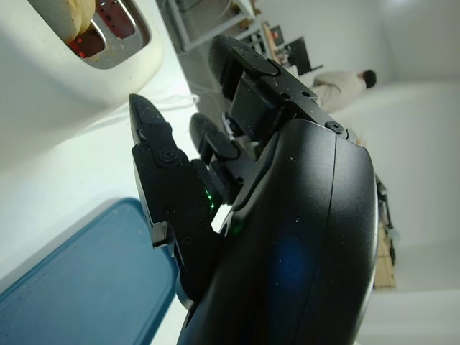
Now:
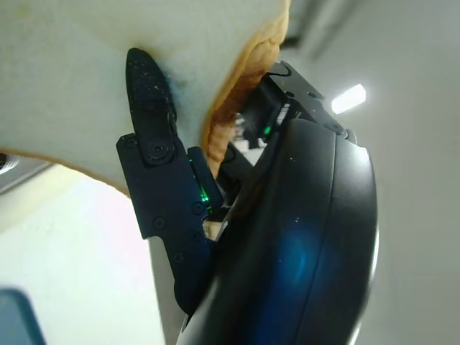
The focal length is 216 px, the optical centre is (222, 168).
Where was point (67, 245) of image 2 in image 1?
hidden
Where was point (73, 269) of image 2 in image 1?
hidden
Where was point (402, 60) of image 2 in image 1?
out of view
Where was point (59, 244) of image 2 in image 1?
hidden
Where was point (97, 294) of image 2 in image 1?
hidden
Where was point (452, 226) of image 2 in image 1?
out of view
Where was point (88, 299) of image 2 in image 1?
hidden
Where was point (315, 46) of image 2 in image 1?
out of view
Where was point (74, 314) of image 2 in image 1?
hidden
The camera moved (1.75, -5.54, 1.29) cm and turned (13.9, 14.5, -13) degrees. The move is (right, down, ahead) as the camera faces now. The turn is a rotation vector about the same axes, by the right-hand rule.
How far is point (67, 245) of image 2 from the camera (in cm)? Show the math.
Match in image 1: hidden, so can't triangulate
Depth ≈ 30.6 cm
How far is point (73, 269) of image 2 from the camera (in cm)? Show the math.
Match in image 1: hidden, so can't triangulate
Depth ≈ 31.2 cm
